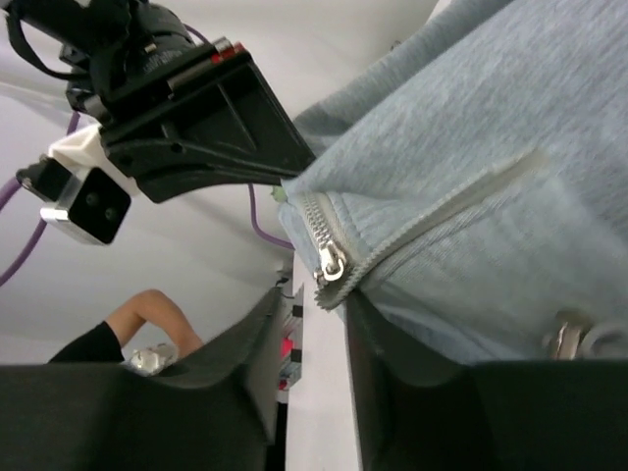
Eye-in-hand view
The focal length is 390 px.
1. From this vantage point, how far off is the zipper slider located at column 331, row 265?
14.5 centimeters
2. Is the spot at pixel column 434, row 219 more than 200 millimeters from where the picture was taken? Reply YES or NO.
NO
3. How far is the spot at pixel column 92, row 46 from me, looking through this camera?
24.8 centimeters
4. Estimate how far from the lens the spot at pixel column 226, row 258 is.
134.2 centimeters
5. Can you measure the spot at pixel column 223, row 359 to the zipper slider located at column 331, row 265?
7.1 centimeters
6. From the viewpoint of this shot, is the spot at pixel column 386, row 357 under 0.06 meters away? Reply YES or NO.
NO
